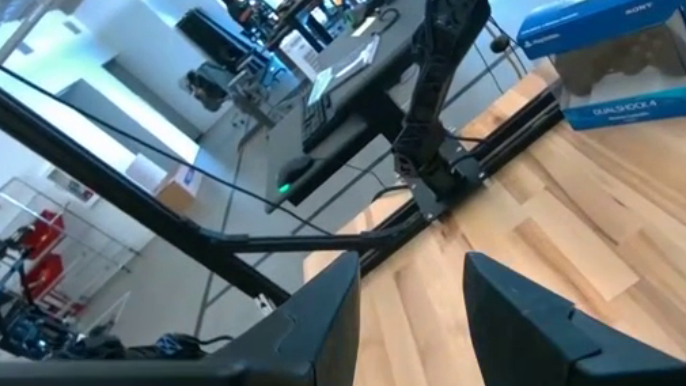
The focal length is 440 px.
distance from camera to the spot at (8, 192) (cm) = 489
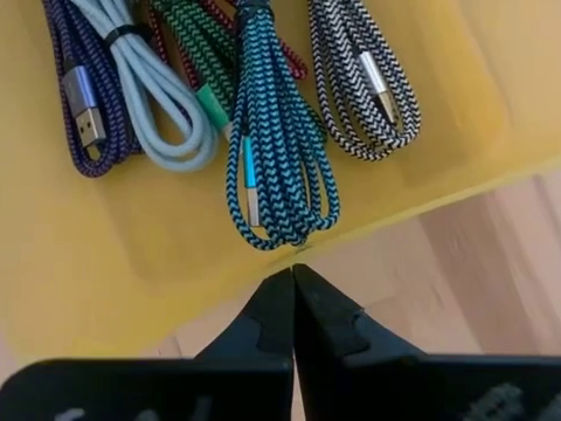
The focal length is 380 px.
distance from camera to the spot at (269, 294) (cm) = 8
